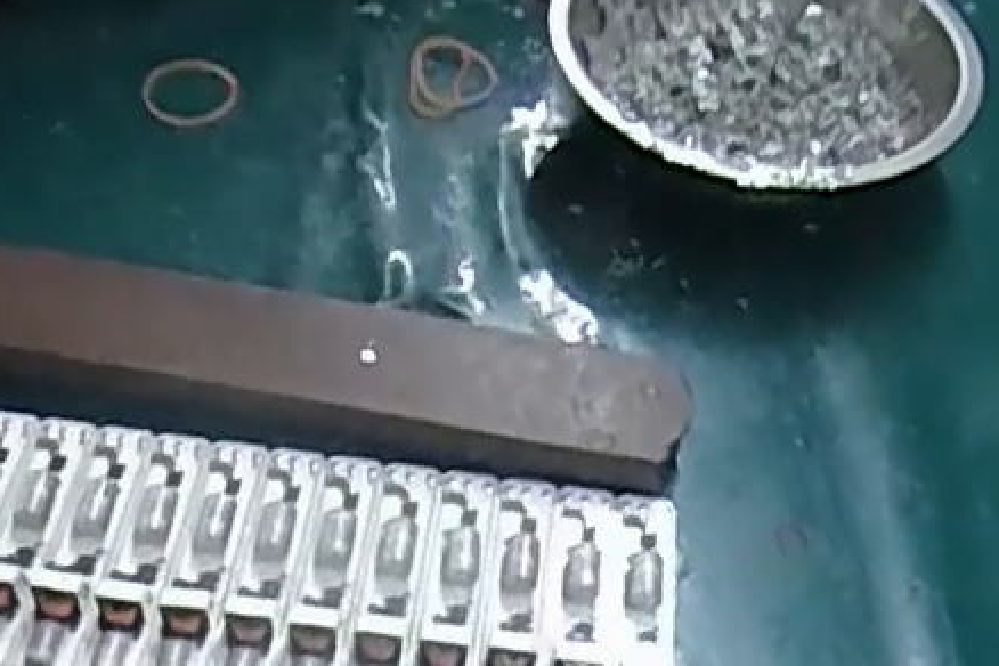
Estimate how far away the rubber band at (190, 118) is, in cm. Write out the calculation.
Edges: (140, 93), (239, 93)
Real size ≈ 3.1 cm
Size in pixels = 239 - 140 = 99 px
Focal length ≈ 1330 px
Depth = focal length * real size / size in pixels = 1330 * 3.1 / 99 = 41.6 cm
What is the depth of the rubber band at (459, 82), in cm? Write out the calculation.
Edges: (408, 77), (498, 77)
Real size ≈ 3.0 cm
Size in pixels = 498 - 408 = 90 px
Depth = focal length * real size / size in pixels = 1330 * 3.0 / 90 = 44.3 cm
